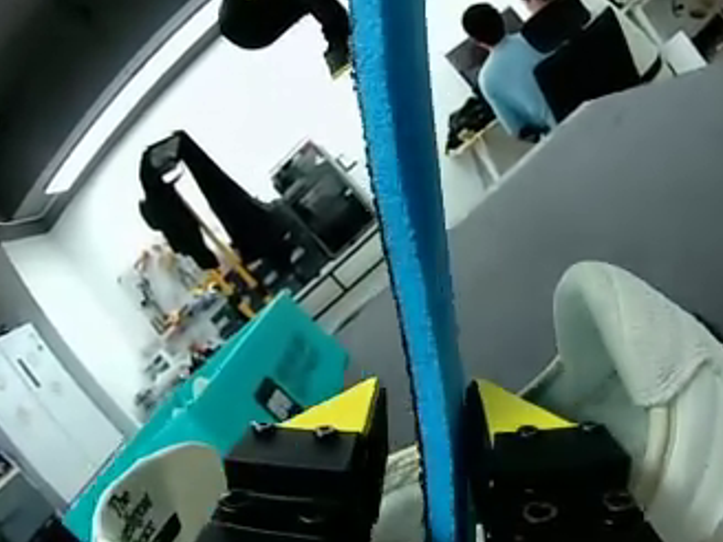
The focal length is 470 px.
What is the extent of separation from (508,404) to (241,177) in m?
3.204

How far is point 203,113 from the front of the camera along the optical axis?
3066 mm

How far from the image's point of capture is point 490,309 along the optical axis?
45.1 centimetres

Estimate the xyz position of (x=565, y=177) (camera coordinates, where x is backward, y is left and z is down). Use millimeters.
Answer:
(-586, -278, -125)

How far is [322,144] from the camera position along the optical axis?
301.2cm

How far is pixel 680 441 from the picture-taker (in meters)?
0.080

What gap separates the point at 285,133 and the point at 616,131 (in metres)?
2.716

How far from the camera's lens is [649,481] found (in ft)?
0.268

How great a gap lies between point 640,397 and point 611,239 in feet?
1.021

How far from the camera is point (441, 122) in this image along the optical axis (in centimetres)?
291.9

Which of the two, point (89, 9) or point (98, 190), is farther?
point (98, 190)

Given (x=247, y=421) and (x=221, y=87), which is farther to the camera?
(x=221, y=87)

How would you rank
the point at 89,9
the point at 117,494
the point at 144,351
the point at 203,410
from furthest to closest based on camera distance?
the point at 144,351 > the point at 89,9 > the point at 203,410 > the point at 117,494

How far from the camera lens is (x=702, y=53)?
2464 mm

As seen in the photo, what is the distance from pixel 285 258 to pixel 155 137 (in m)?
1.502

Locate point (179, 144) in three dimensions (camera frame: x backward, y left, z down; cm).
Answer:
(-228.8, 98.5, -63.7)

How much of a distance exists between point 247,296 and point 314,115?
1.262 meters

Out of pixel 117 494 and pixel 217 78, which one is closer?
pixel 117 494

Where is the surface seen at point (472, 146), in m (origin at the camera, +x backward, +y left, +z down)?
(-2.499, -0.621, -0.697)

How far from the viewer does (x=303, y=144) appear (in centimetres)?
280.2

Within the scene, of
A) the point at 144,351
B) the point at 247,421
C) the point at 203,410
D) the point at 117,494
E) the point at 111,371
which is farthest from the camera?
the point at 144,351

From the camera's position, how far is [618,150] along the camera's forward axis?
1.646 feet

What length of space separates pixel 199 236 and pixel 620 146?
7.250 feet
